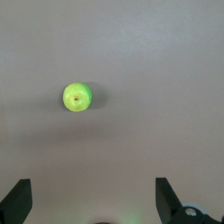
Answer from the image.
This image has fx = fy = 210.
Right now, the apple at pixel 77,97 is 42.0 cm from the gripper tips.
